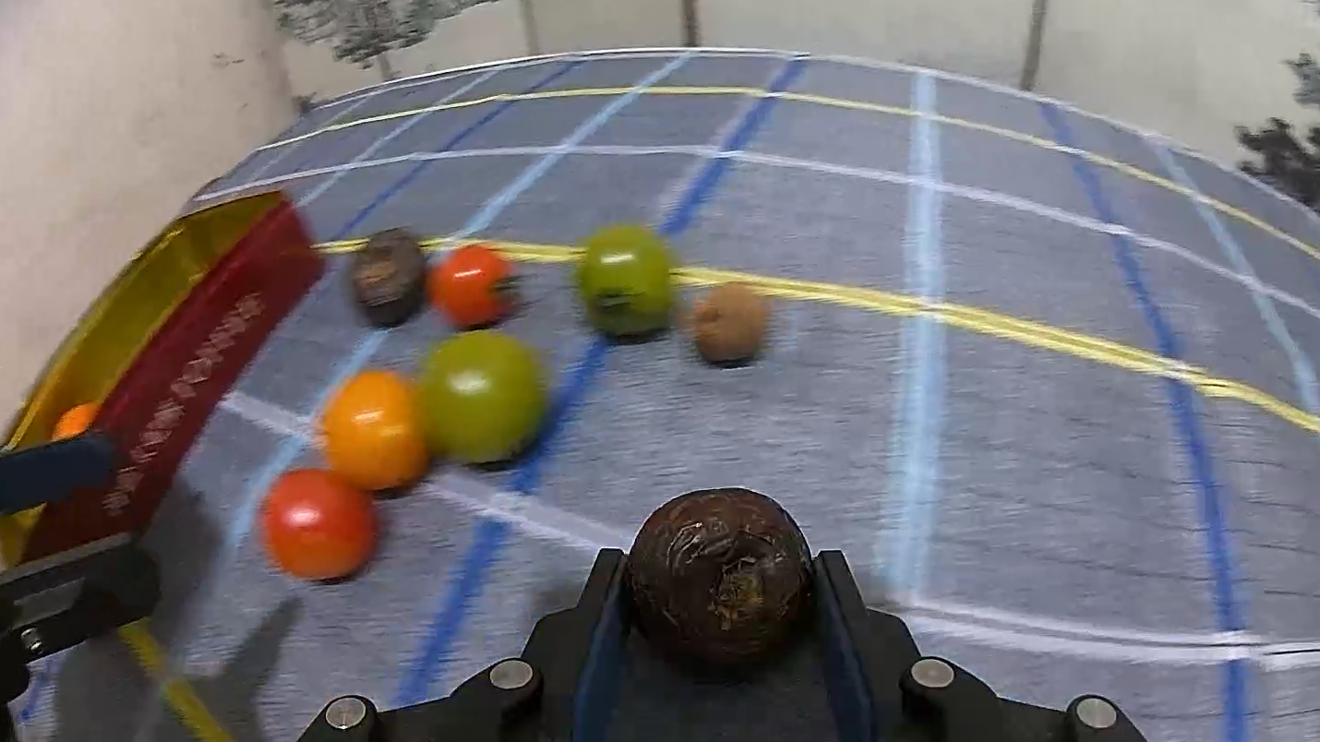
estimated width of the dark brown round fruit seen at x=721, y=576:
0.035 m
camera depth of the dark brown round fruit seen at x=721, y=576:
0.103 m
